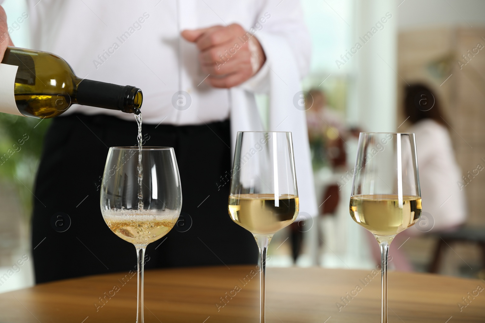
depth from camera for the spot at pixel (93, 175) 1.29m
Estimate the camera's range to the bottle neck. 0.98m
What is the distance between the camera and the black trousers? 1.28m
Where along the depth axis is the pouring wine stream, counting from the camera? 0.95m
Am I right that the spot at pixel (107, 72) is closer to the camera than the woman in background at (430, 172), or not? yes
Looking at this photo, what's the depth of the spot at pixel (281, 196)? 0.98m
